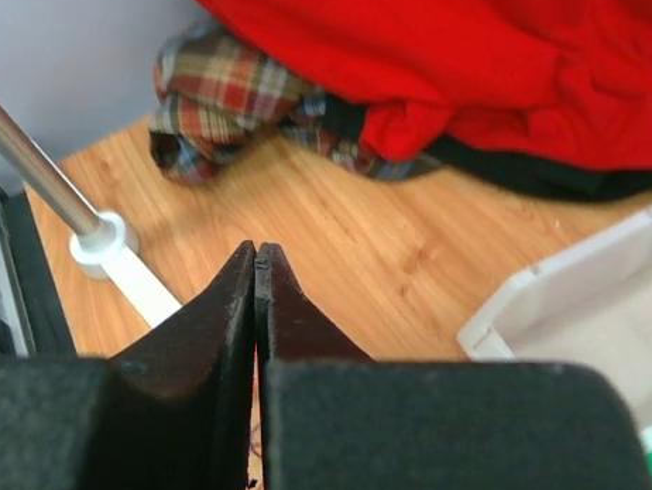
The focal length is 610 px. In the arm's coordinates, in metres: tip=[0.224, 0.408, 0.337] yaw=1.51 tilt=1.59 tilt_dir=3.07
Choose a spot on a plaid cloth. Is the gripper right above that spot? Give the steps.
Plaid cloth: at (230, 93)
Where the gripper would land: below the image
Offset right in the image ≈ -0.084 m
Offset up in the image ≈ 0.328 m
Image right, in the arm's axes = (cos(yaw), sin(yaw)) = (cos(1.51), sin(1.51)) = (0.061, 0.998)
Image up, in the arm's axes = (-sin(yaw), cos(yaw)) = (-0.998, 0.061)
Move = offset right · image right + offset up · image up = -0.084 · (0.061, 0.998) + 0.328 · (-0.998, 0.061) = (-0.332, -0.064) m
Target = tip + move = (0.224, 0.408) + (-0.332, -0.064) = (-0.108, 0.344) m
Distance to move = √((-0.332)² + (-0.064)²) = 0.338 m
Lined up (within 0.02 m)? 0.338 ≥ 0.02, so no
